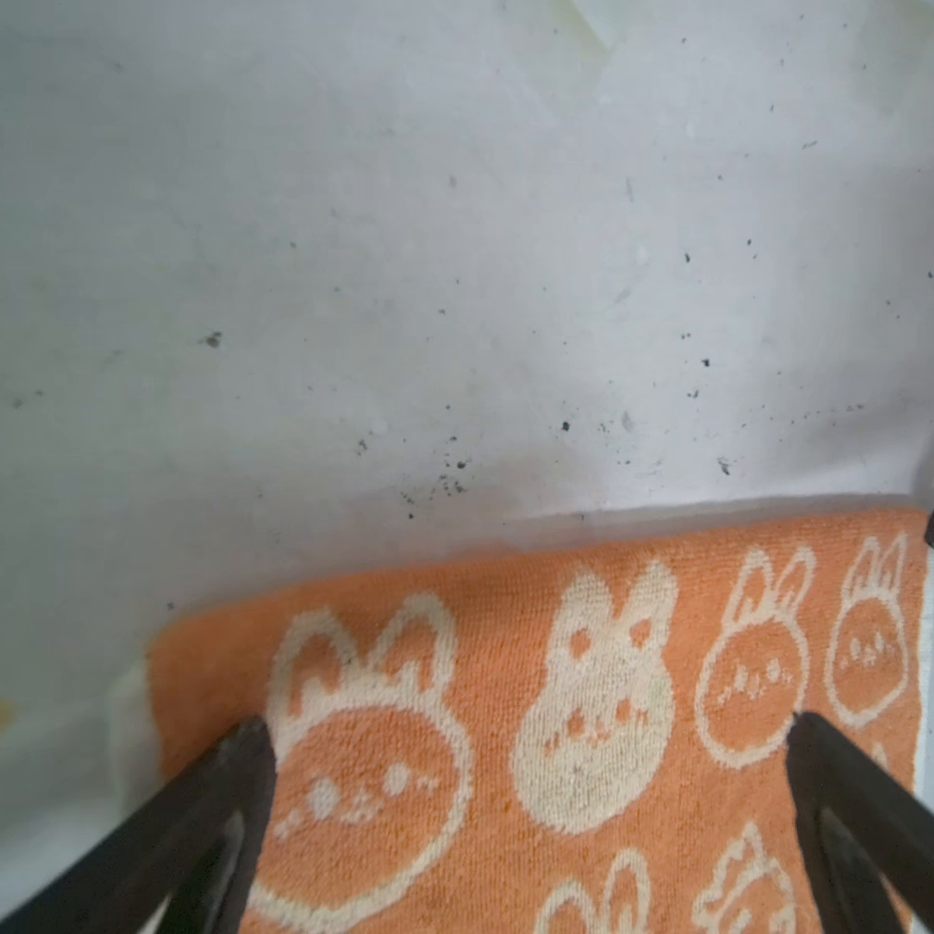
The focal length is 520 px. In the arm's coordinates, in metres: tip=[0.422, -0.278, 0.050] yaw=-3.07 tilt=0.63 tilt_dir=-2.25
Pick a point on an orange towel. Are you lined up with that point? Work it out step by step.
Orange towel: at (529, 718)
Going straight down, the gripper lands at: (474, 687)
Gap right in the picture ~ 0.014 m
Gap up in the picture ~ -0.010 m
Picture right, in the arm's axes = (cos(yaw), sin(yaw)) = (cos(-3.07), sin(-3.07)) = (-0.997, -0.072)
Picture up, in the arm's axes = (-sin(yaw), cos(yaw)) = (0.072, -0.997)
Move = gap right * picture right + gap up * picture up = 0.014 * (-0.997, -0.072) + (-0.010) * (0.072, -0.997) = (-0.015, 0.009) m
Goal = tip + move = (0.422, -0.278) + (-0.015, 0.009) = (0.407, -0.269) m
Length of the move = sqrt((-0.015)**2 + 0.009**2) = 0.017 m
Lined up (within 0.02 m)? 0.017 < 0.02, so yes
